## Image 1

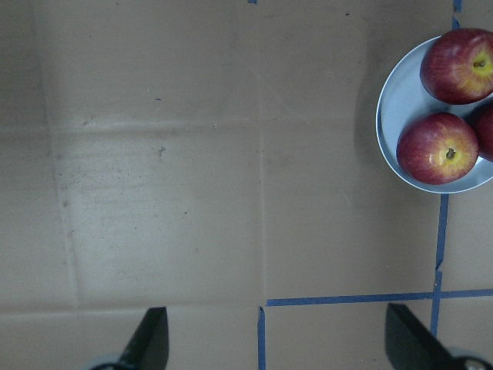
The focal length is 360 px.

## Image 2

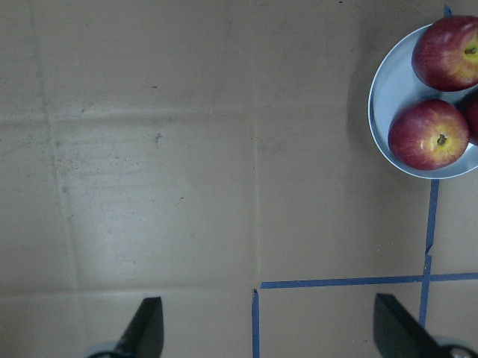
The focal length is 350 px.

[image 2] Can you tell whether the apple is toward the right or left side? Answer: right
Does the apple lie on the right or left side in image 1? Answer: right
